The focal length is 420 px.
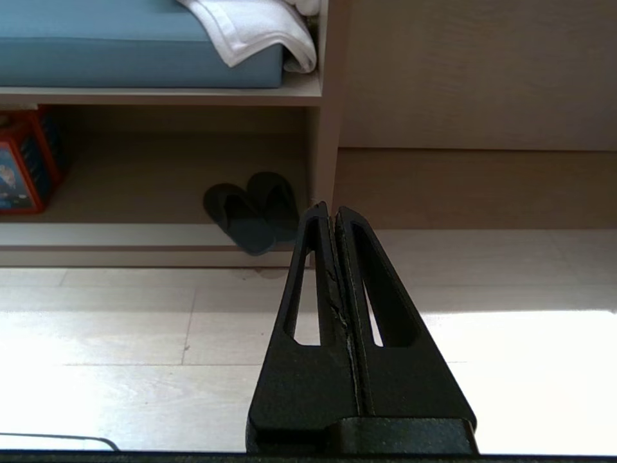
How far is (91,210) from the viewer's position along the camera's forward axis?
100.4 centimetres

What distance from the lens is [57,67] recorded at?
68.7cm

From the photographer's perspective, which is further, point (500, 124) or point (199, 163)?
point (500, 124)

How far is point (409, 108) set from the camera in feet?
4.302

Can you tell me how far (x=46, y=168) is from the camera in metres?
1.013

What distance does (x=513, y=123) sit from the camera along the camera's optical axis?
53.76 inches

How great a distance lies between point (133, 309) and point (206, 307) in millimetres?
158

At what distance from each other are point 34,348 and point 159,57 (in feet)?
2.029

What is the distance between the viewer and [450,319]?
3.035 ft

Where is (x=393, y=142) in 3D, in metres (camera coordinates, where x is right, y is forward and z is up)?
(0.281, 1.391, 0.297)

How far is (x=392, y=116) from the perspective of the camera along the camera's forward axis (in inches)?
52.20

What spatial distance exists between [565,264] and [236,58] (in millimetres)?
935

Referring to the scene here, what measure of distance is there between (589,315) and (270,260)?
0.742 metres

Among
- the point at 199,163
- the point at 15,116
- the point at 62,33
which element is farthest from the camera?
the point at 199,163

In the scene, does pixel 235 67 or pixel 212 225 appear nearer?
pixel 235 67

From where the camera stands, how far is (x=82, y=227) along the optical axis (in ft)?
3.161

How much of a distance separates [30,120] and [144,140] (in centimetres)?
31.3

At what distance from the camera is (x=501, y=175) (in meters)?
1.307

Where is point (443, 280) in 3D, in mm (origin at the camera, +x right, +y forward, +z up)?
(324, 1007, -117)

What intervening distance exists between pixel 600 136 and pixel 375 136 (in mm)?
773

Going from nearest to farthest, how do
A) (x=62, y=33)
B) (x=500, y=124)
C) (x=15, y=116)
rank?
(x=62, y=33) < (x=15, y=116) < (x=500, y=124)

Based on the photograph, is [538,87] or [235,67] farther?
[538,87]

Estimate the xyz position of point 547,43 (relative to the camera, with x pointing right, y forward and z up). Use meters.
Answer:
(0.682, 1.190, 0.537)
